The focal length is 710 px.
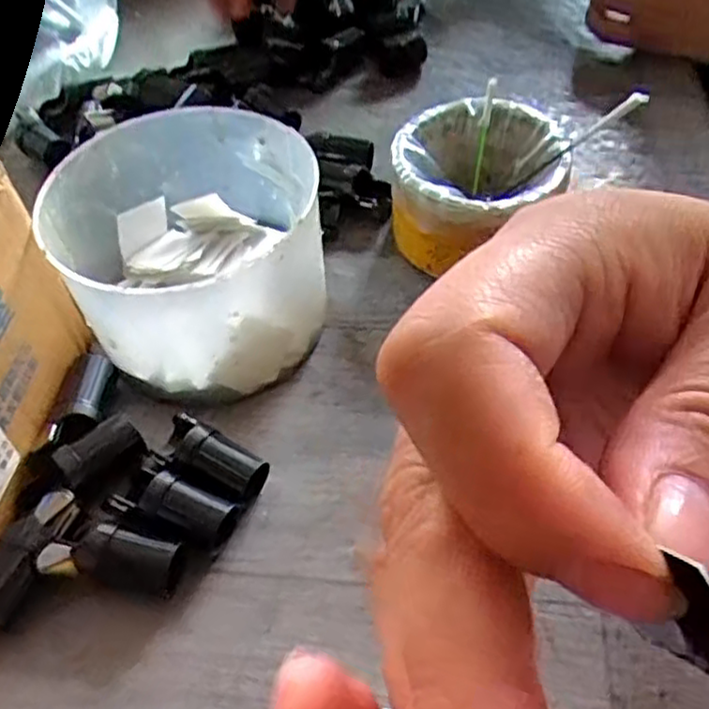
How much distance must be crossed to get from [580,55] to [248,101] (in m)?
0.228

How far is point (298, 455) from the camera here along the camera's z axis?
0.306m

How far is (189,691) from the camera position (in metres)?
0.249

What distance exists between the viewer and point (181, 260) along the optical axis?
33.7 centimetres

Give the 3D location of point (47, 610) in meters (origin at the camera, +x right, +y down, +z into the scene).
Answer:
(-0.117, 0.098, 0.271)

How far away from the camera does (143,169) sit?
34.3 cm

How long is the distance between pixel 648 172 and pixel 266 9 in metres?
0.278

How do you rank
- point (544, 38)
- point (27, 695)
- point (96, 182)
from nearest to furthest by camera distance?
point (27, 695) → point (96, 182) → point (544, 38)

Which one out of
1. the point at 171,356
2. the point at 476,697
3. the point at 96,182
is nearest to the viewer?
the point at 476,697

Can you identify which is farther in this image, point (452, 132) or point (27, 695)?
point (452, 132)

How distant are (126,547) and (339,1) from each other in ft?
1.336

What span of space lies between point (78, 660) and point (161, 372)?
11.5 cm

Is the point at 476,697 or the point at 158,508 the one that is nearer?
the point at 476,697

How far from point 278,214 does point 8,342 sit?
146 mm

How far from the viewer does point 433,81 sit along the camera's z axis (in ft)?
1.575

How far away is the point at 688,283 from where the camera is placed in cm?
12.1

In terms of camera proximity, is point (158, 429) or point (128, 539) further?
point (158, 429)

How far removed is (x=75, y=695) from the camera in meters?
0.248

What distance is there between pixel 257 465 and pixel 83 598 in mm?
82

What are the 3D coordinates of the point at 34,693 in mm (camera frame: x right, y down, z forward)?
(-112, 119, 250)

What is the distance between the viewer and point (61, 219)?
310 mm

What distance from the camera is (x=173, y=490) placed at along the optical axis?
277mm

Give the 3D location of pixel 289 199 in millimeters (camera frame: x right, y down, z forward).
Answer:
(-32, -75, 345)
